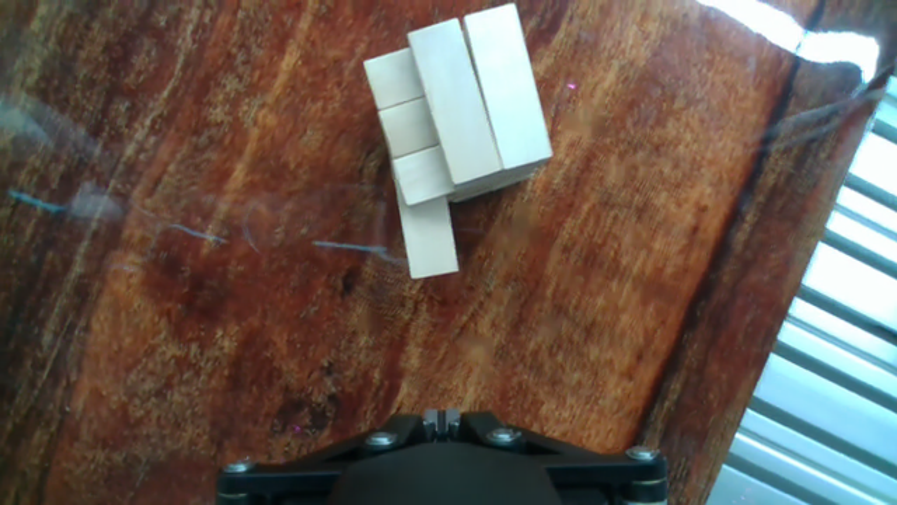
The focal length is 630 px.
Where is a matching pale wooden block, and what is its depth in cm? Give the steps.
Location: (390, 70)
Endpoints: (386, 56), (401, 102)
Apparent size = √((401 − 386)² + (102 − 56)²) = 48 px
Real size ≈ 2.4 cm
Depth = focal length × real size / apparent size = 630 × 2.4 / 48 = 31.5 cm
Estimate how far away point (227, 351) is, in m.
0.399
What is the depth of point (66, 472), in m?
0.395
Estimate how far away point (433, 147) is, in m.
0.315
